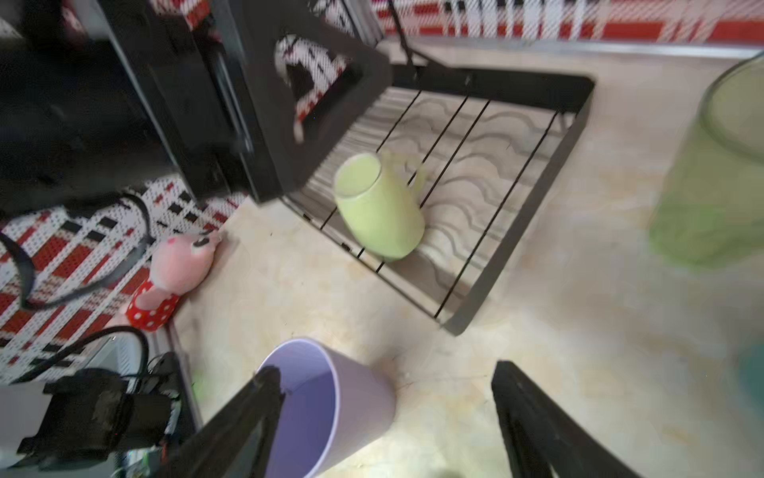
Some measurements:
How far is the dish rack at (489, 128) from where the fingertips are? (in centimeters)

36

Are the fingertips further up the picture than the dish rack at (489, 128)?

no

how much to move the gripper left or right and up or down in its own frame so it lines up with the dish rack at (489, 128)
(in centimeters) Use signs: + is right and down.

14, -5

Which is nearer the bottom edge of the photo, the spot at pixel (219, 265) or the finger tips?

the finger tips

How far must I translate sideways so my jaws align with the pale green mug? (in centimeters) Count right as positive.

-1

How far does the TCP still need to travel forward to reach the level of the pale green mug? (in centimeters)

19

